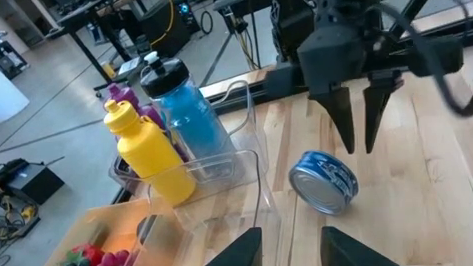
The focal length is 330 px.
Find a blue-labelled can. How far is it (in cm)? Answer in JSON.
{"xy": [324, 183], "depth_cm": 37.5}
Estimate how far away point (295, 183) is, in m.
0.408
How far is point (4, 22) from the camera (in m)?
5.457
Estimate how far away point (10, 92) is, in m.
4.894
